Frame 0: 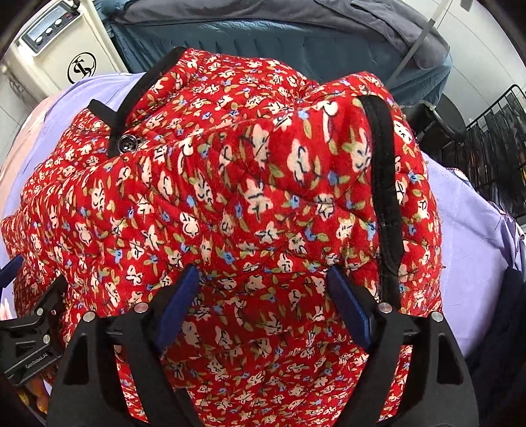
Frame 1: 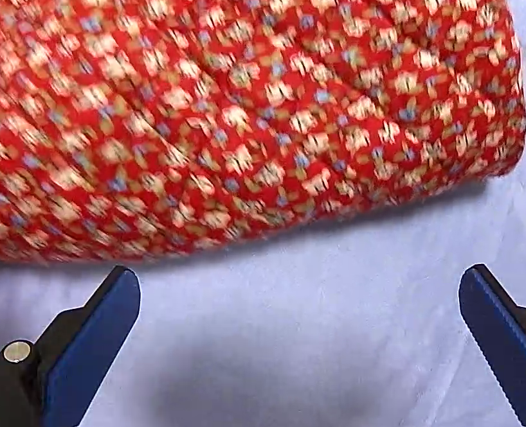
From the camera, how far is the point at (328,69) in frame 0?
0.459 metres
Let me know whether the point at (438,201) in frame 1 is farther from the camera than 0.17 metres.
yes
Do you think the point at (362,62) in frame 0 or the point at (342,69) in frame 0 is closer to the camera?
the point at (362,62) in frame 0
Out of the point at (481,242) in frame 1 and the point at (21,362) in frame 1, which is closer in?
the point at (21,362) in frame 1
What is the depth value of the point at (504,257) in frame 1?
0.277 metres
